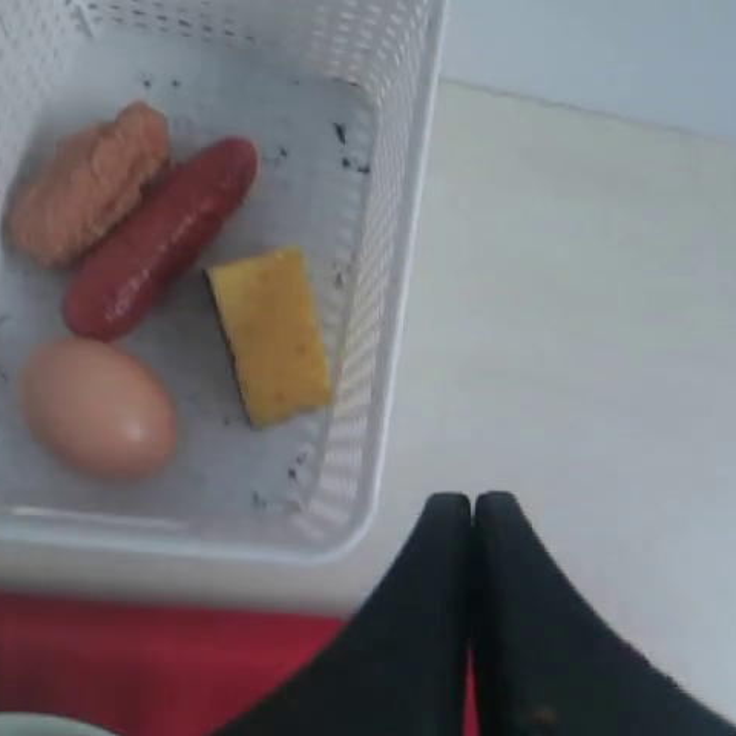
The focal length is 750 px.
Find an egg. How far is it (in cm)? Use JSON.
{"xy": [97, 407], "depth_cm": 24.5}
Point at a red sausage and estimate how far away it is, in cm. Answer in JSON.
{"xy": [161, 238], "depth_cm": 27.3}
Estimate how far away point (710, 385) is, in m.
0.358
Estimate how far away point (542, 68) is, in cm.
34.1
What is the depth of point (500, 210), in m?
0.348
